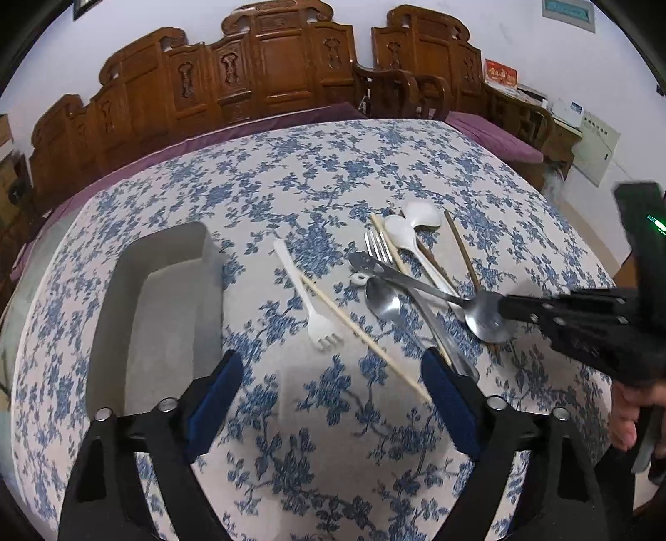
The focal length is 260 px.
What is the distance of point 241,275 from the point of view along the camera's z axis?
259 millimetres

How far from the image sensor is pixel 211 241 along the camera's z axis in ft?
0.761

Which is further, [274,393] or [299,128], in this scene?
[299,128]

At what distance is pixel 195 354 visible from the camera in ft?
0.503

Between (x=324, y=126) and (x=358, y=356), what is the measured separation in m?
0.544

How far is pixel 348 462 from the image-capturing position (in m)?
0.151

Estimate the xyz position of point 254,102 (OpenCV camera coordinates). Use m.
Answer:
(-0.360, -0.833, 0.923)

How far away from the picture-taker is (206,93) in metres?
0.835

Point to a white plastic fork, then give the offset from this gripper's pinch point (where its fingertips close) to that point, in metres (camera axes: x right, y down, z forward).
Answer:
(310, 308), offset (-0.020, -0.012, 0.099)

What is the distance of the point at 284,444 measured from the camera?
0.160m

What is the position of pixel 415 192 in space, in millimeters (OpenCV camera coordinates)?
(121, -132, 344)

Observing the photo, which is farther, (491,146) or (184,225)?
(491,146)

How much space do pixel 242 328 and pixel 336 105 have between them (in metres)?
1.185

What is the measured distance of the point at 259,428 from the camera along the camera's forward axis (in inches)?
6.60

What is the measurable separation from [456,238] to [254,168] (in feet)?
1.149

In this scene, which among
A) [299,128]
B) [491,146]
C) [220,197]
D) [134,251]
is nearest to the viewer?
[134,251]

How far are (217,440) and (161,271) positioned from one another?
0.693 feet

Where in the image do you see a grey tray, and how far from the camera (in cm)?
(208, 266), 21.8 cm

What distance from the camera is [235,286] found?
250mm

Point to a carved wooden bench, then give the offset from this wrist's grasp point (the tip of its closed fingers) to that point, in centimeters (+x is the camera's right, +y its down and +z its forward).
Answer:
(267, 75), offset (-30.1, -98.7, 72.7)
